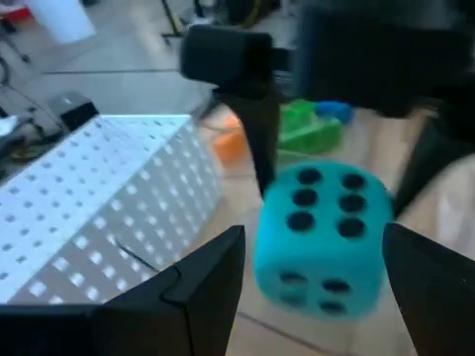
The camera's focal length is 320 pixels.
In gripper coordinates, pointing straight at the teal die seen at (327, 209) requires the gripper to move down.
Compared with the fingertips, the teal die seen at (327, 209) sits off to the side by 0.5 in to the right.
